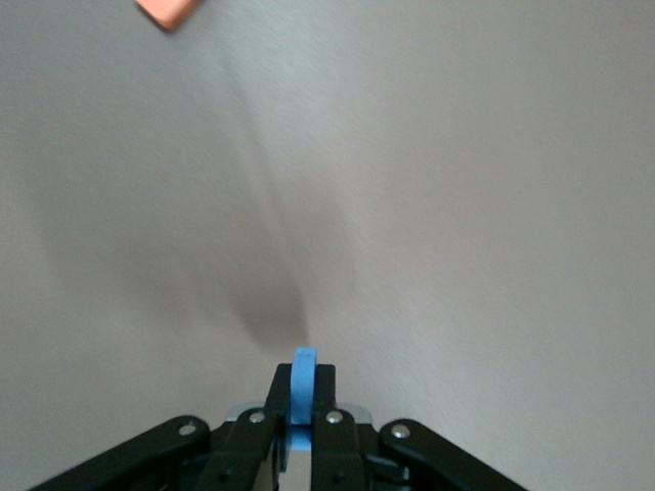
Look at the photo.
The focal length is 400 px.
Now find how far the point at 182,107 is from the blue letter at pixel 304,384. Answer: approximately 12.3 centimeters
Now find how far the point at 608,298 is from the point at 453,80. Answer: approximately 13.3 centimeters
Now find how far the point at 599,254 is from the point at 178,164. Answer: approximately 20.3 centimeters
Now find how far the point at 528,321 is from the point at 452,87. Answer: approximately 11.8 centimeters
